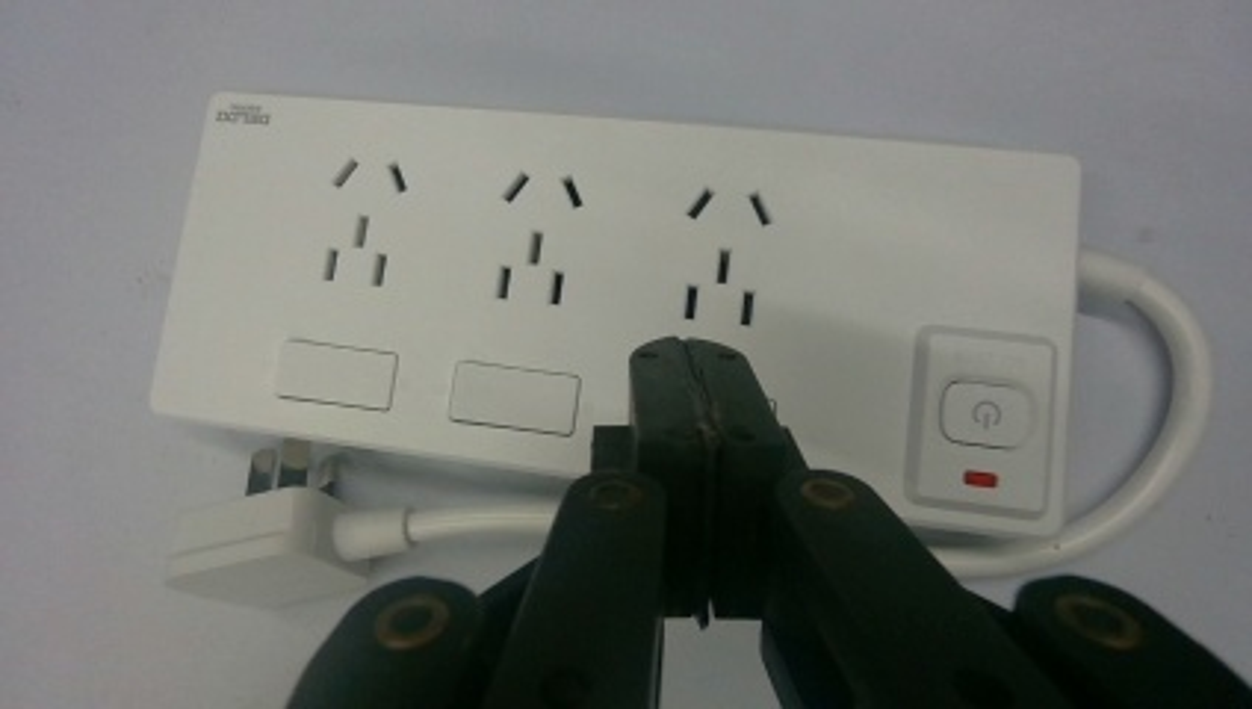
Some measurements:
The longest measurement of the main power button is around 1.8 centimetres.
To fit around the main power button, the fingers should spread 1.2 centimetres.
The photo places the power strip at a depth of 15.4 centimetres.
